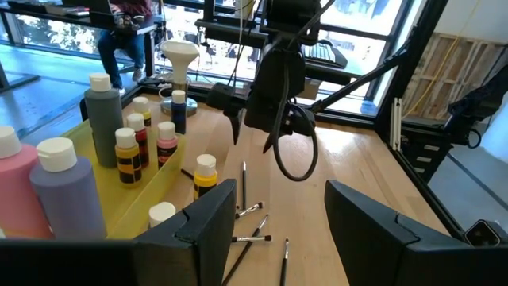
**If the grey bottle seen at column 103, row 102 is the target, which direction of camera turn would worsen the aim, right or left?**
right

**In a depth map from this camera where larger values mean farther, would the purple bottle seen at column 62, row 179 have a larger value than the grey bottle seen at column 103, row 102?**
no

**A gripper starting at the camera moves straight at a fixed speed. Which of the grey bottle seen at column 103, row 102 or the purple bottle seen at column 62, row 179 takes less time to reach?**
the purple bottle

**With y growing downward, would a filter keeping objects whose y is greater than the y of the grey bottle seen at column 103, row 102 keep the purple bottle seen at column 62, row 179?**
yes

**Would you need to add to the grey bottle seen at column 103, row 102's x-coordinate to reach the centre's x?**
yes

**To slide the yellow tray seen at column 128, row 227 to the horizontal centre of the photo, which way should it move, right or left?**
right

